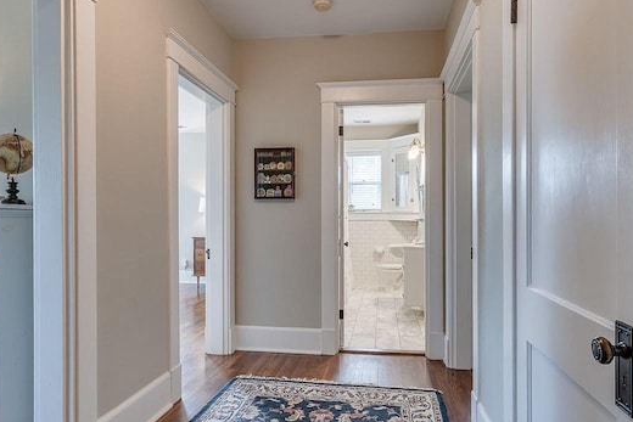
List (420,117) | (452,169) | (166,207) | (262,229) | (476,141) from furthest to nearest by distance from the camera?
(420,117), (262,229), (452,169), (166,207), (476,141)

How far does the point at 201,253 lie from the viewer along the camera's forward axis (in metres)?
5.78

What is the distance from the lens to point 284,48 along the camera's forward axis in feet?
10.7

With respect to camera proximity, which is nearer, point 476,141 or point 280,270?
point 476,141

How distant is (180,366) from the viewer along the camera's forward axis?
2.44 metres

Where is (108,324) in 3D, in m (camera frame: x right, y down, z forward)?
(-0.99, 0.55, 1.86)

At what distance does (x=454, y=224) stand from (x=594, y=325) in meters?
2.00

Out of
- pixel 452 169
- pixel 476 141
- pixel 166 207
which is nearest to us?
pixel 476 141

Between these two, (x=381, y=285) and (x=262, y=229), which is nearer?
(x=262, y=229)

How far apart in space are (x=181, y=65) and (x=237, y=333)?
7.06 ft

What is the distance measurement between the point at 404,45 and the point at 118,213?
8.17ft

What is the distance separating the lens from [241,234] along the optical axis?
3302 millimetres

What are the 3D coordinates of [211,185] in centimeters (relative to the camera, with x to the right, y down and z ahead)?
(-87, -21, 321)

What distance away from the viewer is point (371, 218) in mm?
6054

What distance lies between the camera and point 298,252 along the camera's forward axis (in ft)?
10.5

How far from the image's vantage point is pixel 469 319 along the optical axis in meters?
2.73

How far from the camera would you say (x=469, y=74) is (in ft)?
8.04

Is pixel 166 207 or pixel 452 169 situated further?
pixel 452 169

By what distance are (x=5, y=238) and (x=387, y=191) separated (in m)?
5.02

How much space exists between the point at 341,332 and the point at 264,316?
674 mm

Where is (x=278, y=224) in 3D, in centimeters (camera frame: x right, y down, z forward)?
(-32, 12, 325)

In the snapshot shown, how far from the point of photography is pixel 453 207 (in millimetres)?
2761

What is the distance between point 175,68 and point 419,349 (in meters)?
2.84
